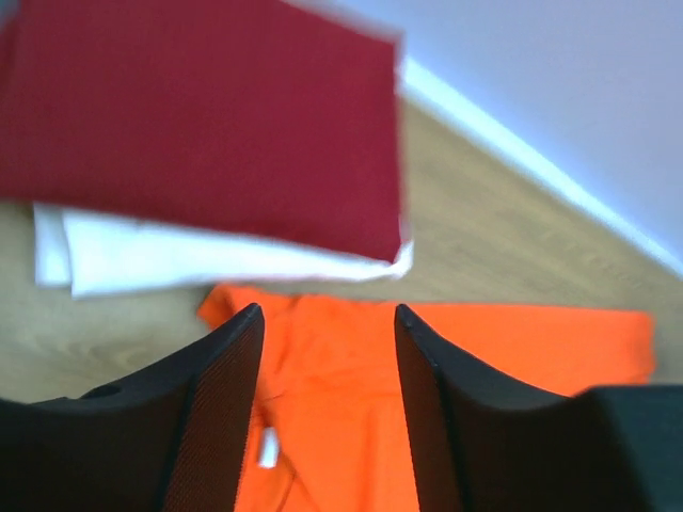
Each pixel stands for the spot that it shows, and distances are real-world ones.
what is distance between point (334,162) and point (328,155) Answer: Roughly 0.6 centimetres.
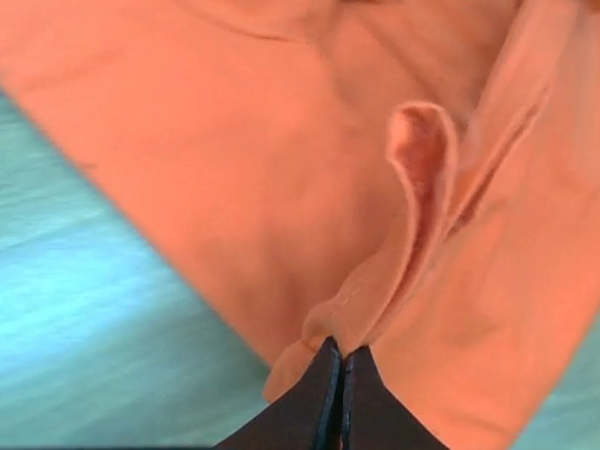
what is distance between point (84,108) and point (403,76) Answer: Roughly 13.4 centimetres.
